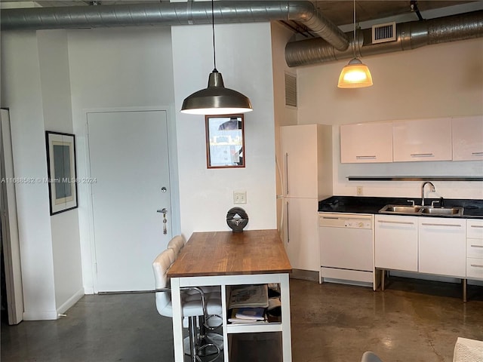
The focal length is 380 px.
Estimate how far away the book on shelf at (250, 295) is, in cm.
271.5
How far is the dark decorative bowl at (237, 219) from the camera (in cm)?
343.0
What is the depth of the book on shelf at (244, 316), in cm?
249.4
